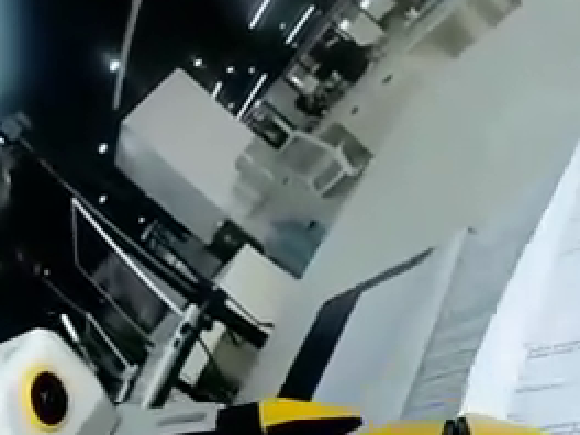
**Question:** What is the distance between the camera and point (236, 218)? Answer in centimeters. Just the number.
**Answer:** 450.0

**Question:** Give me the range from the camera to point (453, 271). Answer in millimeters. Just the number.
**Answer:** 334

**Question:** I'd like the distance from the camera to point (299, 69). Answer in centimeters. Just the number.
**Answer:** 525.2

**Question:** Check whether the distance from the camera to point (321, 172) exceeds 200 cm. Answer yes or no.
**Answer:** Yes.

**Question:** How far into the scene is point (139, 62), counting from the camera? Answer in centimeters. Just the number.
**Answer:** 452.7

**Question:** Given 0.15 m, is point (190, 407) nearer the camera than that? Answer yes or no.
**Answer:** No.

